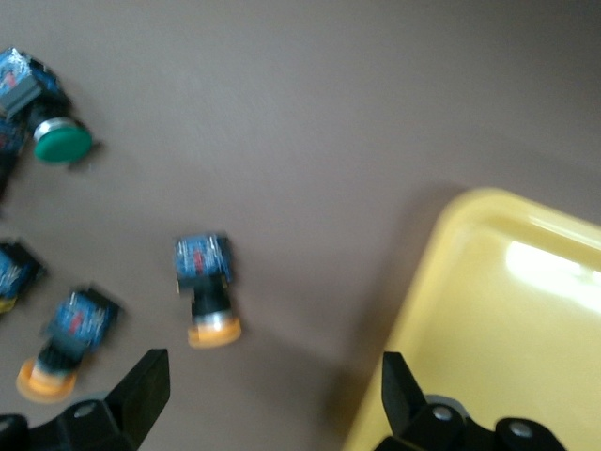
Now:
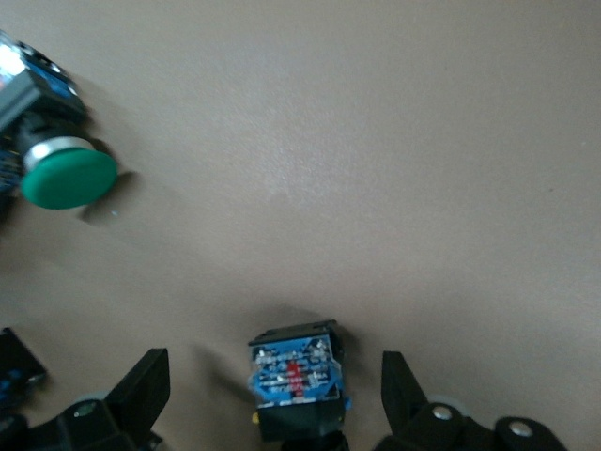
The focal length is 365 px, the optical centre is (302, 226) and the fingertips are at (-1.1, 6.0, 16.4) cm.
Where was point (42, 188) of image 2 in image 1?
[47, 153]
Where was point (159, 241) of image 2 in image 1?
[119, 187]
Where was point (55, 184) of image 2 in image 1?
[54, 149]
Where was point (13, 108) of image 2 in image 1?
[25, 99]
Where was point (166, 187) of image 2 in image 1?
[124, 152]
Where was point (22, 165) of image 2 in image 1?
[29, 136]
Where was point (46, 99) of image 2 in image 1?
[45, 93]
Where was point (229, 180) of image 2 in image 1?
[165, 150]
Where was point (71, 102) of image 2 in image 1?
[60, 94]
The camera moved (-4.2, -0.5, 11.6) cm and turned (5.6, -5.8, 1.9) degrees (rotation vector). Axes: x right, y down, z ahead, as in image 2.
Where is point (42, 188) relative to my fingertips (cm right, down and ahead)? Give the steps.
In image 1: (47, 153)
Lens distortion: small
Without the rotation = (47, 153) rotated by (-5.6, 5.8, -1.9) degrees = (100, 200)
Disparity in x = 100 - 42 = 58 px
Pixels from centre = 100 - 302 = -202 px
Depth = (focal length · move right - pixels from centre · move ahead) / disparity = (365 · (-4.2) - (-202) · 11.6) / 58 = (-1533 - (-2343.2)) / 58 = 810.2 / 58 = 14.0 cm
Right of the camera = (x - centre x) · depth / focal length = (42 - 302) · 14.0 / 365 = -10.0 cm
Down from the camera = (y - centre y) · depth / focal length = (188 - 226) · 14.0 / 365 = -1.5 cm
From the fingertips = (right, down, depth) - fingertips = (-10.0, -1.5, 14.0) - (-1.1, 6.0, 16.4) = (-8.9, -7.5, -2.4) cm
Between the fingers? no
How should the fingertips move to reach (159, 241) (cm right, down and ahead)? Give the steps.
In image 1: (119, 187)
Lens distortion: small
Without the rotation = (119, 187) rotated by (-5.6, 5.8, -1.9) degrees = (163, 229)
Disparity in y = 229 - 241 = -12 px
Pixels from centre = 229 - 226 = 3 px
Depth = (focal length · move down - pixels from centre · move ahead) / disparity = (365 · (-0.5) - 3 · 11.6) / (-12) = (-182.5 - 34.8) / (-12) = -217.3 / (-12) = 18.1 cm
Right of the camera = (x - centre x) · depth / focal length = (159 - 302) · 18.1 / 365 = -7.1 cm
Down from the camera = (y - centre y) · depth / focal length = (241 - 226) · 18.1 / 365 = 0.7 cm
From the fingertips = (right, down, depth) - fingertips = (-7.1, 0.7, 18.1) - (-1.1, 6.0, 16.4) = (-6.0, -5.3, 1.7) cm
Between the fingers? no
